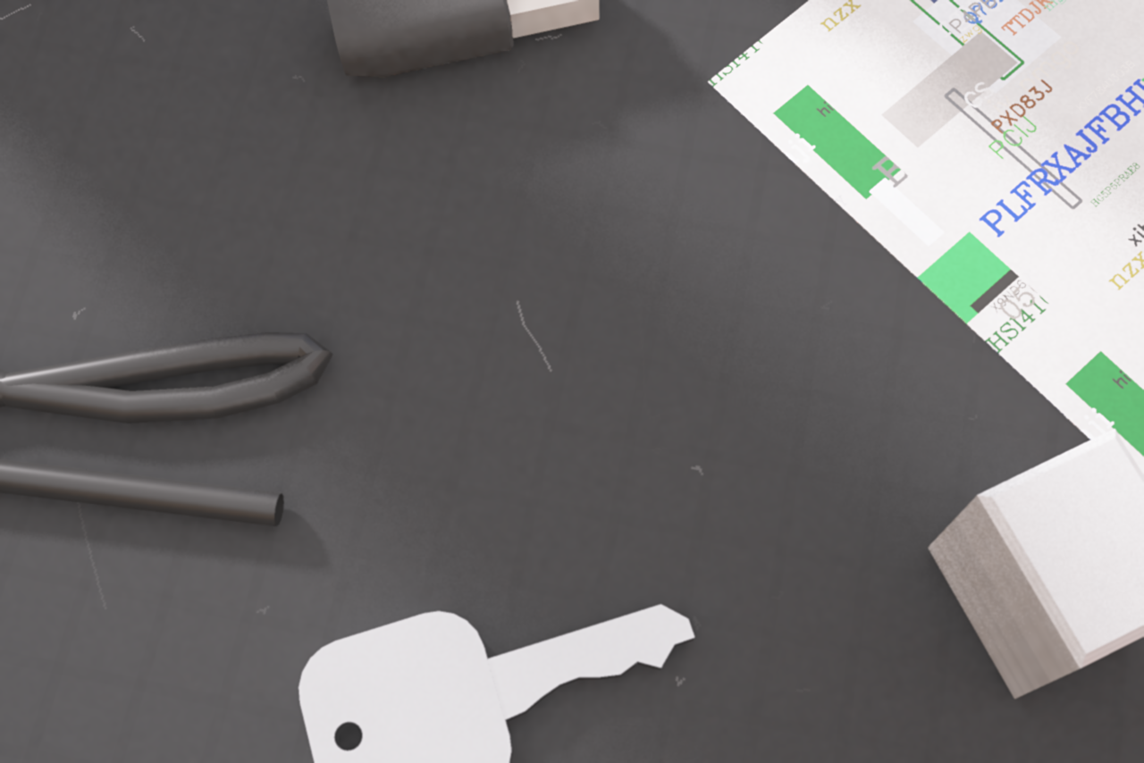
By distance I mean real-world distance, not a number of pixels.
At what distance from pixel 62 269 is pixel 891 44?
139 millimetres

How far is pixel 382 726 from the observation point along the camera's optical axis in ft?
0.640

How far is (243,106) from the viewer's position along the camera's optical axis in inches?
9.18

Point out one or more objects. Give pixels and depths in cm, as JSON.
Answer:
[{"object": "block", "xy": [1053, 563], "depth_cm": 17.3}]

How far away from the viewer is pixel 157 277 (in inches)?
8.79

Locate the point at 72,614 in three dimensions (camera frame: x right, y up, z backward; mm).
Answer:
(-72, -34, -205)

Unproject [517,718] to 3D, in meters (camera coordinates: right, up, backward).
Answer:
(-0.008, -0.047, -0.199)

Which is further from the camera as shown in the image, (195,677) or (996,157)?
(996,157)

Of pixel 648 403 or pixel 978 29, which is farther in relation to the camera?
pixel 978 29

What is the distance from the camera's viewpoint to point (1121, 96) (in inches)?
9.06

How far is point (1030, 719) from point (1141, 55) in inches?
4.36

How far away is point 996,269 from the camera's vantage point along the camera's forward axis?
0.723ft

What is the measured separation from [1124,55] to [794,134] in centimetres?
5.7

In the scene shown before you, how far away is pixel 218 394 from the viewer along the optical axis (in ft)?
0.692

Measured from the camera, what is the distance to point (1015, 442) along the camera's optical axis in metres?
0.211

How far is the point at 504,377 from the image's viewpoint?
8.51 inches

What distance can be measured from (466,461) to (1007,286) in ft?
0.288
